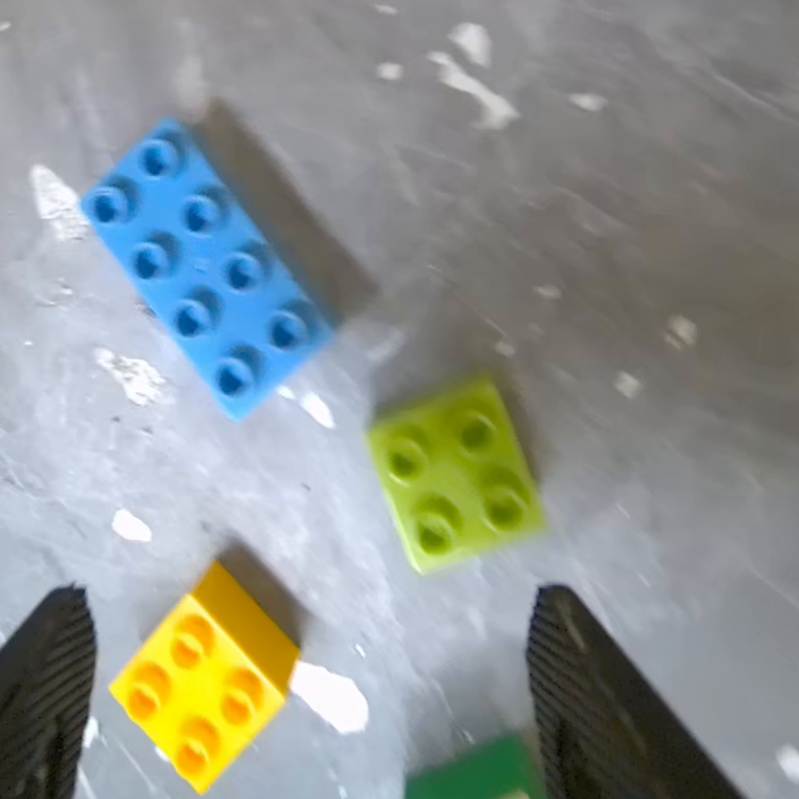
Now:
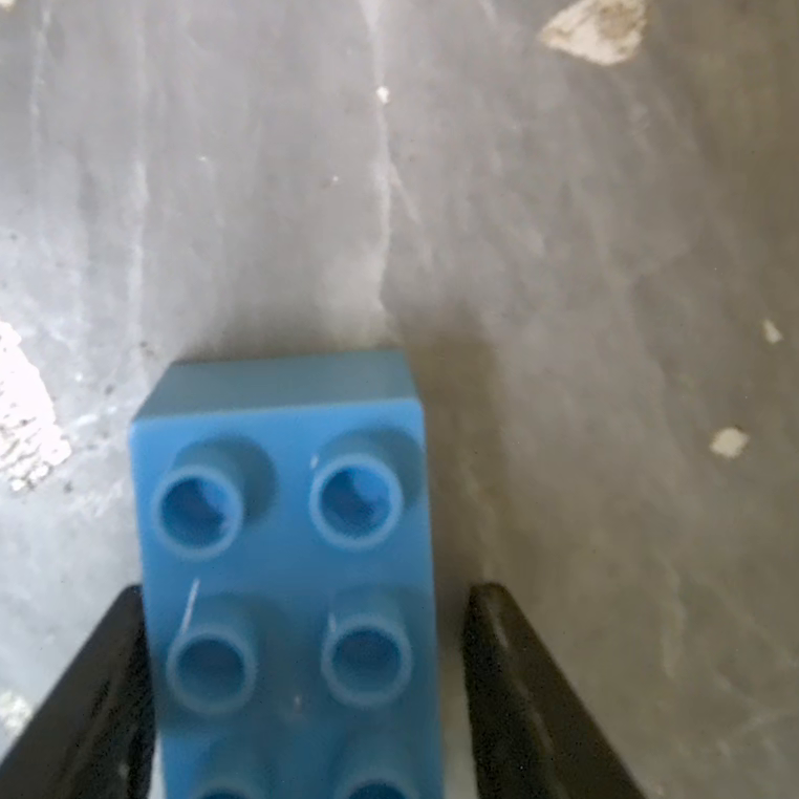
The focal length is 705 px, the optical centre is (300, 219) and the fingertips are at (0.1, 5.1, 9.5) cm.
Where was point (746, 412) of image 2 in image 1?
[390, 52]
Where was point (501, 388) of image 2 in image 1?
[271, 95]
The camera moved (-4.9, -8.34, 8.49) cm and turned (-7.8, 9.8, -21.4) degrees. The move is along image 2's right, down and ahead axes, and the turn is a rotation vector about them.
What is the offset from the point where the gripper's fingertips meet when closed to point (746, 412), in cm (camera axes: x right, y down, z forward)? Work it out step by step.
Same point in image 1: (390, 52)
Lens distortion: small
Without the rotation = (390, 52) rotated by (7.8, -9.8, 21.4) degrees = (347, -24)
Parallax in y = -24 - 412 = -436 px
Pixels from centre = -24 - 219 = -243 px
Depth = (focal length * move down - pixels from centre * move ahead) / parallax = (705 * (-8.34) - (-243) * 8.49) / (-436) = (-5879.7 - (-2063.07)) / (-436) = -3816.63 / (-436) = 8.8 cm
Right of the camera: about 5.5 cm
Down from the camera: about 2.2 cm
From the fingertips = (right, down, depth) - fingertips = (5.5, 2.2, 8.8) - (0.1, 5.1, 9.5) = (5.4, -2.9, -0.7) cm
Between the fingers? no
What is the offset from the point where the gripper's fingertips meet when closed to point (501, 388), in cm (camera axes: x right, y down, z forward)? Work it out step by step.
Same point in image 1: (271, 95)
Lens distortion: small
Without the rotation = (271, 95) rotated by (7.8, -9.8, 21.4) degrees = (216, -33)
Parallax in y = -33 - 388 = -421 px
Pixels from centre = -33 - 219 = -252 px
Depth = (focal length * move down - pixels from centre * move ahead) / parallax = (705 * (-8.34) - (-252) * 8.49) / (-421) = (-5879.7 - (-2139.48)) / (-421) = -3740.22 / (-421) = 8.9 cm
Right of the camera = (x - centre x) * depth / focal length = (501 - 300) * 8.9 / 705 = 2.5 cm
Down from the camera = (y - centre y) * depth / focal length = (388 - 219) * 8.9 / 705 = 2.1 cm
From the fingertips = (right, down, depth) - fingertips = (2.5, 2.1, 8.9) - (0.1, 5.1, 9.5) = (2.4, -3.0, -0.6) cm
Between the fingers? no
